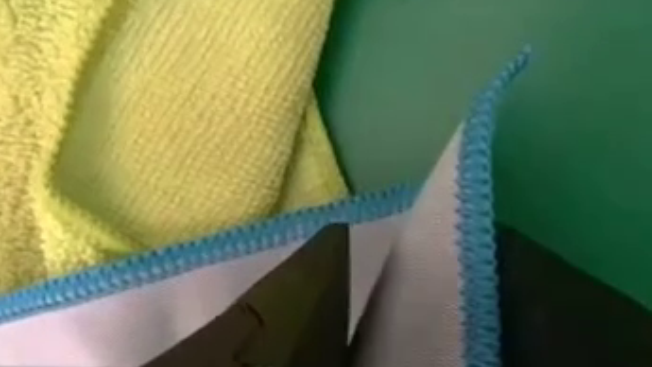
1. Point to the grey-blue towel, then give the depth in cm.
column 431, row 273, 9.6 centimeters
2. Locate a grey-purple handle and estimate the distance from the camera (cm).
I can't find the grey-purple handle in this picture.
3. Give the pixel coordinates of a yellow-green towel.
column 167, row 48
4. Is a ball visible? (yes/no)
No.
